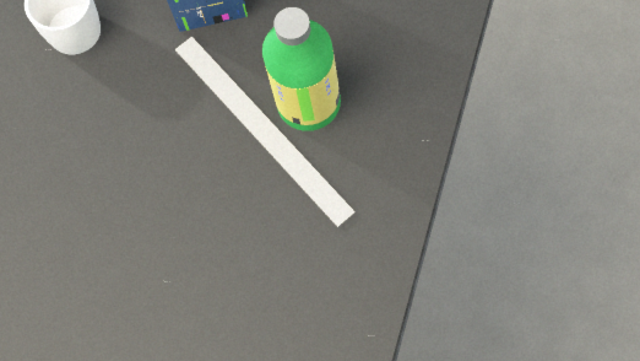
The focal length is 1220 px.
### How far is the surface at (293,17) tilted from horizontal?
0 deg

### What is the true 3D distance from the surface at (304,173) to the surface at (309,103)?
0.075 metres

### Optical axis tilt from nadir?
21 deg

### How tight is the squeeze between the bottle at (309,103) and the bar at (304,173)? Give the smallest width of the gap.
0.010 metres

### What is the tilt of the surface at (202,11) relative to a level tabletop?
90 deg

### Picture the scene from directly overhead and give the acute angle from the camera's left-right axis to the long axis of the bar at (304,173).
50 deg

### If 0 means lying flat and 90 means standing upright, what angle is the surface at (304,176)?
1 deg

